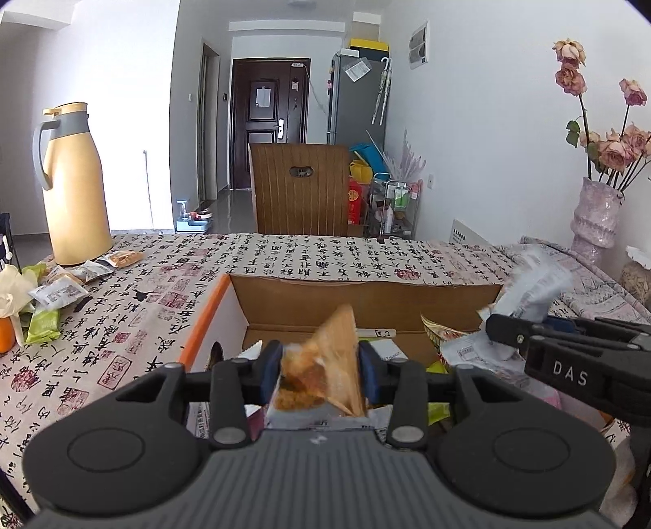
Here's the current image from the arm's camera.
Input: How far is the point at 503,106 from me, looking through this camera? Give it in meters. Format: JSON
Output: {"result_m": 0.975}
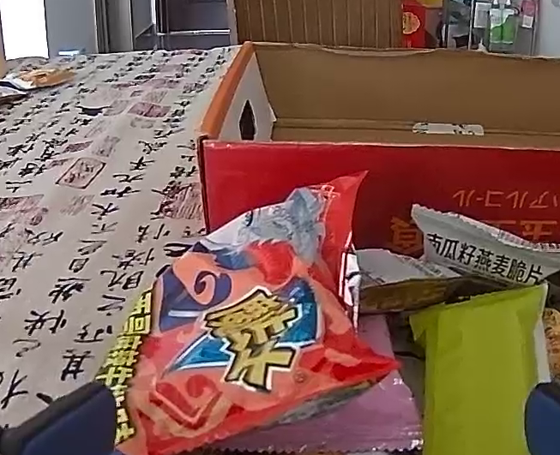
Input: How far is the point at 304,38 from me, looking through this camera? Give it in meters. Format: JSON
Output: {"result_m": 1.281}
